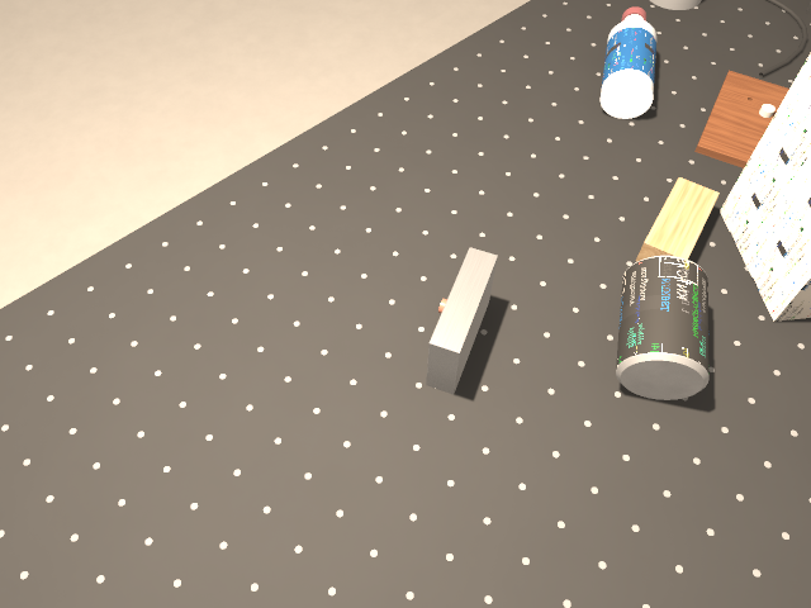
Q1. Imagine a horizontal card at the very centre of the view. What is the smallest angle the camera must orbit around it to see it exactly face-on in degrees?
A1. Approx. 34°.

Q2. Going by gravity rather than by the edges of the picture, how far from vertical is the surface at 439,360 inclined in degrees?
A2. Approx. 0°.

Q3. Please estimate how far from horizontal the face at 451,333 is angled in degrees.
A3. Approx. 0°.

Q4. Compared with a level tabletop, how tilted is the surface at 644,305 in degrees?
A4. Approx. 41°.

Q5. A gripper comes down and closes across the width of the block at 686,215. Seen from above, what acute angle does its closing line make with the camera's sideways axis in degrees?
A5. Approx. 31°.

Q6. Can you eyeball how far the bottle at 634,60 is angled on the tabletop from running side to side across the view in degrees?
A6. Approx. 76°.

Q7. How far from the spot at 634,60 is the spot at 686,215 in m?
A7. Approx. 0.212 m.

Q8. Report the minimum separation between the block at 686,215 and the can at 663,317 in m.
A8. Approx. 0.031 m.

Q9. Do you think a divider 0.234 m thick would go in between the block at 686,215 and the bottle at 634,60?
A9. Nope.

